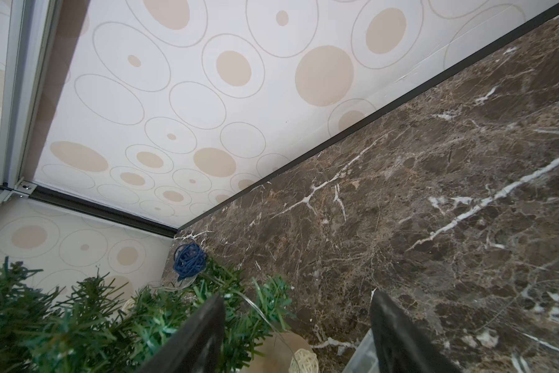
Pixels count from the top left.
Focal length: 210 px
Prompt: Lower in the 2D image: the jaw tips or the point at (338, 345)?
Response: The point at (338, 345) is lower in the 2D image.

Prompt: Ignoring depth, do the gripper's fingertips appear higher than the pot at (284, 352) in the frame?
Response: Yes.

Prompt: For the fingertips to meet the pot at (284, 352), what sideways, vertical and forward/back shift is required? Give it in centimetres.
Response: Getting the fingertips onto the pot at (284, 352) requires moving 1.7 cm to the left, 20.4 cm down and 8.4 cm forward.

